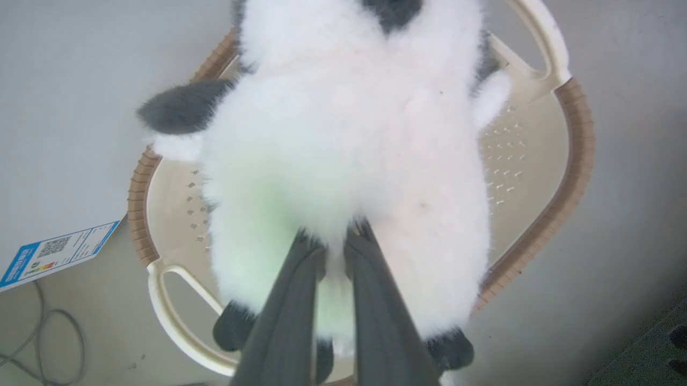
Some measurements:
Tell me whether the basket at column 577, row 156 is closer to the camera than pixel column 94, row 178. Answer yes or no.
Yes
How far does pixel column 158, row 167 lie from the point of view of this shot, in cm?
21.1 cm
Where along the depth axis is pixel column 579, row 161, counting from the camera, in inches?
5.8 in
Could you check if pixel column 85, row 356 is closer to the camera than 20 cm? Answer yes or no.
No
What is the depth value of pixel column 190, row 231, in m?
0.240 m
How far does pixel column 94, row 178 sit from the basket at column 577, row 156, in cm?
42.1 cm
